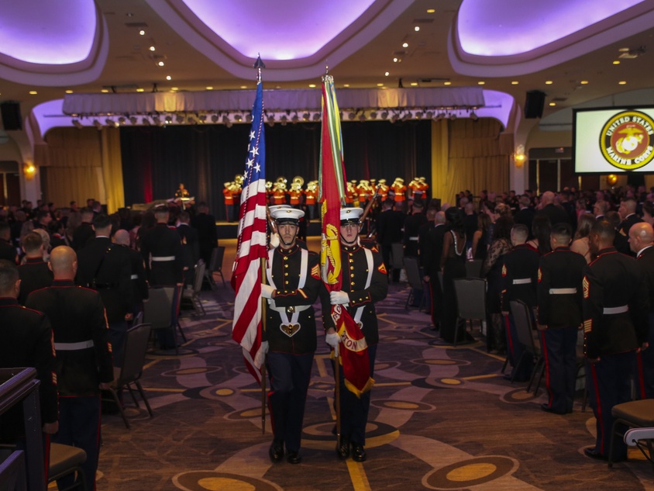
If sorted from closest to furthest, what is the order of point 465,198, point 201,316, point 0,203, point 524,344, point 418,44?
point 524,344 → point 201,316 → point 418,44 → point 465,198 → point 0,203

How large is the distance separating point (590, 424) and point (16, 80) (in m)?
14.2

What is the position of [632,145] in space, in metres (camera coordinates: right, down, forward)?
(6.69, -2.19, 16.16)

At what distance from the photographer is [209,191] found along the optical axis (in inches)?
1132

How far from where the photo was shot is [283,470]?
5257 millimetres

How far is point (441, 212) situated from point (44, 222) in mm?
6007

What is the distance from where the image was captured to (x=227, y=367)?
832 cm

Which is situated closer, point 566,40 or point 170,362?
point 170,362

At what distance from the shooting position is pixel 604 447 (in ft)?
17.4

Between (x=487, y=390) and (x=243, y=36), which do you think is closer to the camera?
(x=487, y=390)

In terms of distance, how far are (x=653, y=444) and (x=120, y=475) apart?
11.8ft

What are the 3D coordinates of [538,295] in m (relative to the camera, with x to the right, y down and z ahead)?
(1.86, 0.44, 6.47)

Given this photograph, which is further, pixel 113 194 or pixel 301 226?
pixel 113 194

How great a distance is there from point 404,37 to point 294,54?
13.0 feet

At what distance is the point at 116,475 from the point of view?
5183 millimetres

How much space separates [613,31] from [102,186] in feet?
63.0

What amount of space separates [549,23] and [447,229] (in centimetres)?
793

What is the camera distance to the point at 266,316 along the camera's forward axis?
541cm

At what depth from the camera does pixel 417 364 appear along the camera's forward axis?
27.3 ft

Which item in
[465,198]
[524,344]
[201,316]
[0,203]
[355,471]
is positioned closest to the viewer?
[355,471]

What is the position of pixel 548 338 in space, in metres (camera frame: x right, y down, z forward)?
(1.95, 0.82, 6.51)

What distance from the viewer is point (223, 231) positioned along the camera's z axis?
84.0 feet

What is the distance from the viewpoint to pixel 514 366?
761cm
